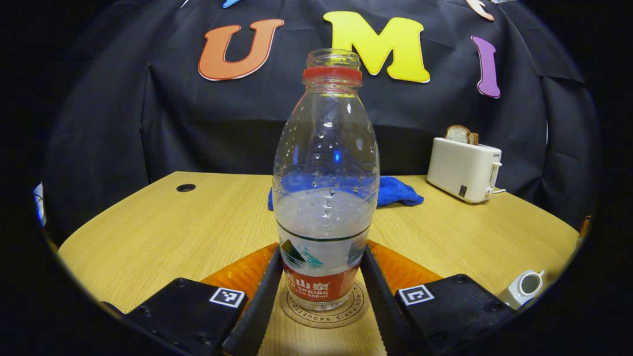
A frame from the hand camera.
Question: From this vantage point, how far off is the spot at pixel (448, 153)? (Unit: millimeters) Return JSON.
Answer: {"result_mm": 394}

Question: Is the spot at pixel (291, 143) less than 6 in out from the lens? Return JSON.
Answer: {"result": true}

